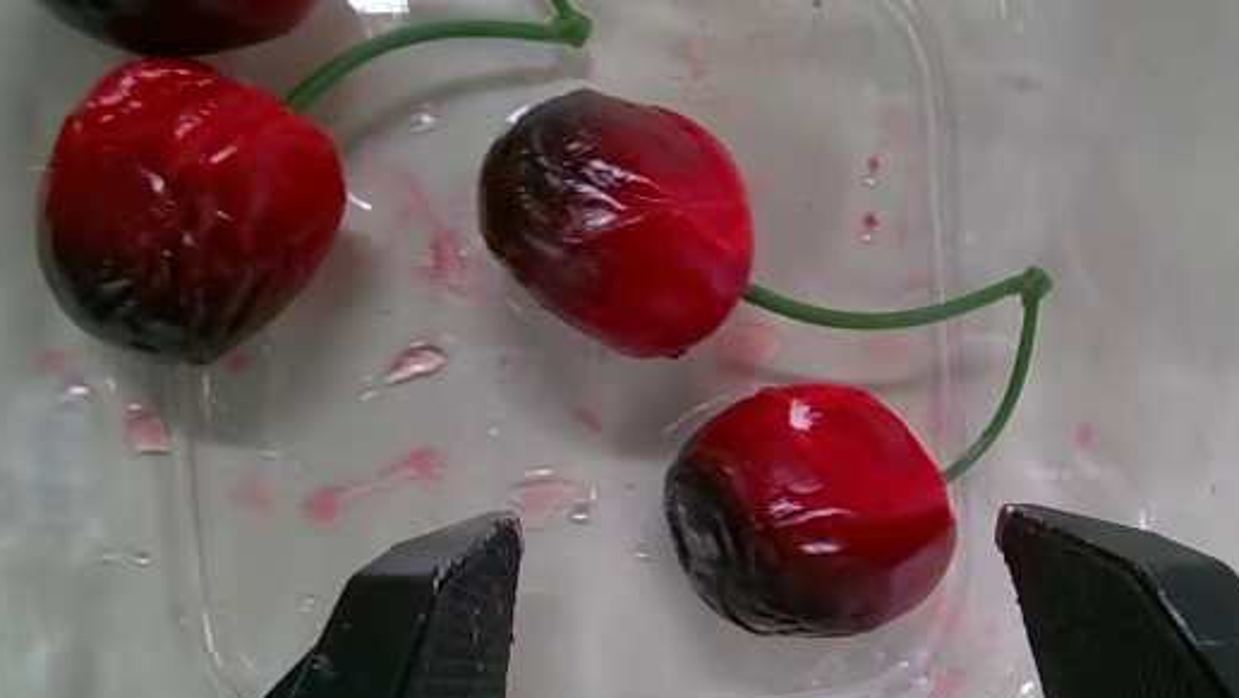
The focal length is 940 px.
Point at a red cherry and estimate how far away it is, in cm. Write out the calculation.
Position in the image: (617, 214)
Endpoints: (522, 115), (725, 318)
Size in pixels = √((725 - 522)² + (318 - 115)²) = 287 px
Physical size ≈ 3.3 cm
Distance from the camera = focal length × physical size / size in pixels = 940 × 3.3 / 287 = 10.8 cm
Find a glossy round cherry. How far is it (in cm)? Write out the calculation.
Position in the image: (195, 197)
Endpoints: (123, 346), (242, 87)
Size in pixels = √((242 - 123)² + (346 - 87)²) = 285 px
Physical size ≈ 3.1 cm
Distance from the camera = focal length × physical size / size in pixels = 940 × 3.1 / 285 = 10.2 cm
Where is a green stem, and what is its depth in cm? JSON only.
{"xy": [1031, 281], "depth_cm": 13.6}
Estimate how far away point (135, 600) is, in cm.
11.8
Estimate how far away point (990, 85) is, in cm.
13.5
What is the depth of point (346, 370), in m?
0.122
